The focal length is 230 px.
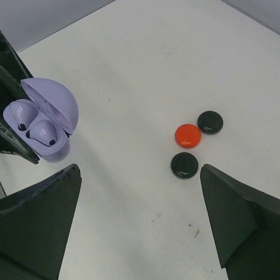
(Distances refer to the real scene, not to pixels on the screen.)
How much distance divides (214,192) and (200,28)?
569 mm

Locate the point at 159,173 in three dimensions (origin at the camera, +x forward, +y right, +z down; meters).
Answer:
(0.416, 0.036, 0.061)

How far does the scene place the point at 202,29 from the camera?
0.577 metres

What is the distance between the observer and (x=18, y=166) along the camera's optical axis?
0.448 meters

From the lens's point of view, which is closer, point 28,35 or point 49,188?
point 49,188

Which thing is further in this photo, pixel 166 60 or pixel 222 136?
pixel 166 60

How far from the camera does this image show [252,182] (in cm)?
39.3

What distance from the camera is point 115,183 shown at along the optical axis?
41.5 cm

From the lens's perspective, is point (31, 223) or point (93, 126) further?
point (93, 126)

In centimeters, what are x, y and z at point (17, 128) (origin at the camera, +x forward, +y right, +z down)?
(14.2, -7.7, -0.7)

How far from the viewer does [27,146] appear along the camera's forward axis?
0.151 m

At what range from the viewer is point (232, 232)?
0.322 ft

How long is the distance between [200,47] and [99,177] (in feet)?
1.280

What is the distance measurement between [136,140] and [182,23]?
0.362 m

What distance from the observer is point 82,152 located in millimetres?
449

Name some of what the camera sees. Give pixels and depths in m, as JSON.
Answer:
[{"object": "counter", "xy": [189, 58], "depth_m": 0.536}, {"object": "lilac earbuds", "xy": [34, 125], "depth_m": 0.139}, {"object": "red round case", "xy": [188, 135], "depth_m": 0.423}]

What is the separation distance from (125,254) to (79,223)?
0.310ft

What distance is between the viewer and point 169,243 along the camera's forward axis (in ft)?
1.186
